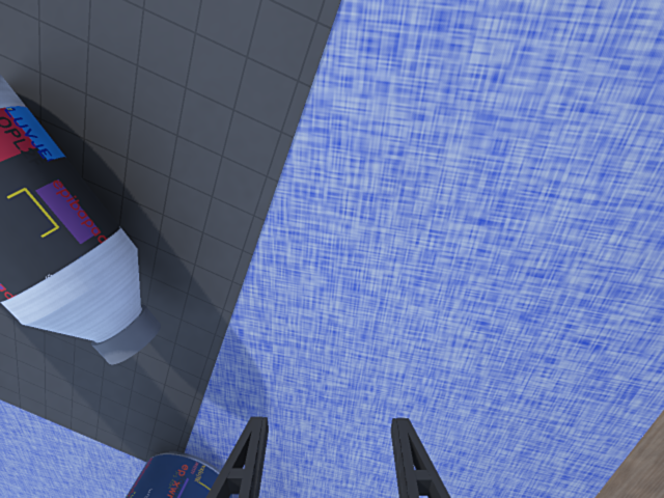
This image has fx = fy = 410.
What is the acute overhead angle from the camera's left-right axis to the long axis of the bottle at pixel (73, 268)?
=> Roughly 62°
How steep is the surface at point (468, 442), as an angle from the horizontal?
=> Roughly 0°
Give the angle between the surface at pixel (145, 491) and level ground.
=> Roughly 90°
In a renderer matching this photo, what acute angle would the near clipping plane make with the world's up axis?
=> Roughly 58°
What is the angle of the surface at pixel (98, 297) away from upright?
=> Roughly 28°
